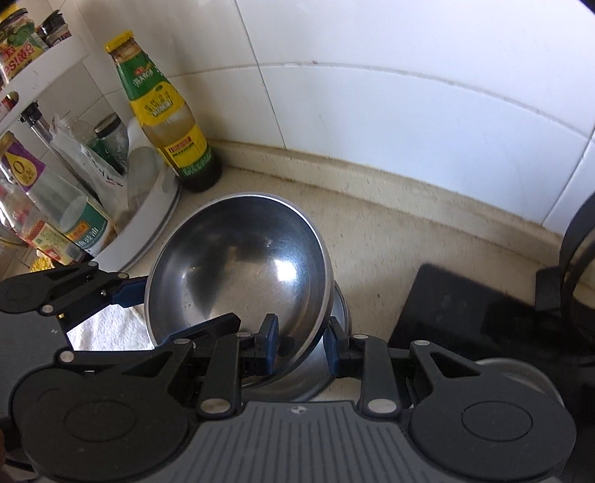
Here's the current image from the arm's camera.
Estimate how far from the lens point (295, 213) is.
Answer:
The camera is 5.5 inches from point (295, 213).
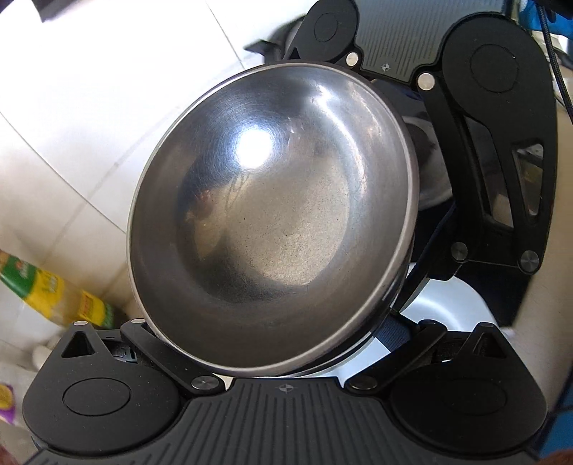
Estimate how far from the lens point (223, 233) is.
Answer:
The camera is 4.5 inches from point (223, 233).
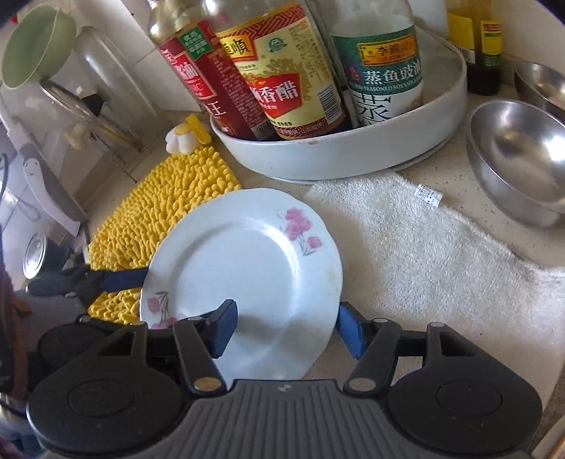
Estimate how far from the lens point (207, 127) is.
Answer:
The camera is 13.1 inches from point (207, 127).
